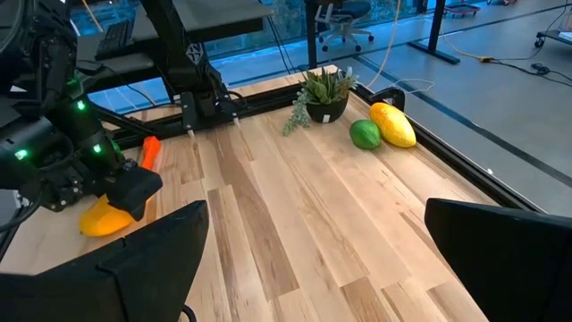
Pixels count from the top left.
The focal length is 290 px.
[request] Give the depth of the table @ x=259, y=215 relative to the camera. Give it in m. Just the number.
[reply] 0.456
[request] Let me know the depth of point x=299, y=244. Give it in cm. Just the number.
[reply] 40.6
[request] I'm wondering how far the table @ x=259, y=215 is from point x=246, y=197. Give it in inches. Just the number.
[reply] 1.9
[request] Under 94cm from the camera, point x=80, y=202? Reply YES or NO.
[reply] YES
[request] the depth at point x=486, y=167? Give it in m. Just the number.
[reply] 1.735
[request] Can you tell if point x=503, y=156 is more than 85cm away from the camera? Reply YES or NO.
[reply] YES
